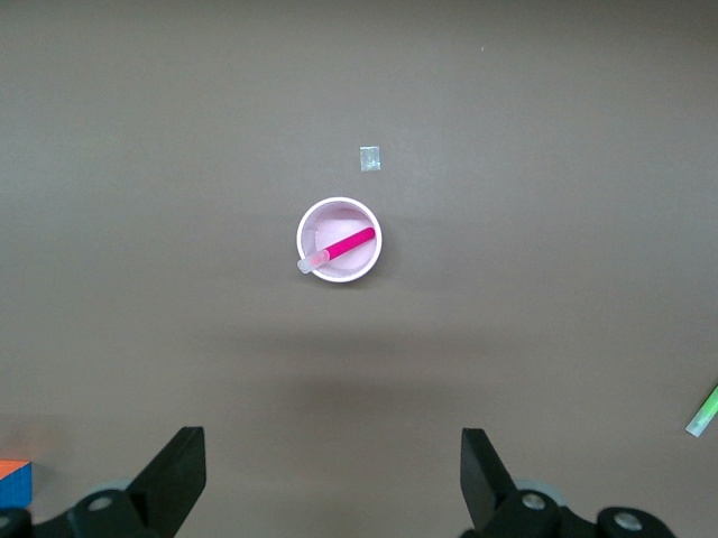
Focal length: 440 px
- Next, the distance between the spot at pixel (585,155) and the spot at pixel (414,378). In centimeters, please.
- approx. 35.3 cm
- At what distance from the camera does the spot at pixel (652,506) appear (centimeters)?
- approx. 56.9 cm
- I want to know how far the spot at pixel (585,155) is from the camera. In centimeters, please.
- approx. 53.5 cm
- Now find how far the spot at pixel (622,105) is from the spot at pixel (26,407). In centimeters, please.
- approx. 87.4 cm
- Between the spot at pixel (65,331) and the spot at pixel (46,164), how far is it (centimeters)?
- approx. 22.2 cm
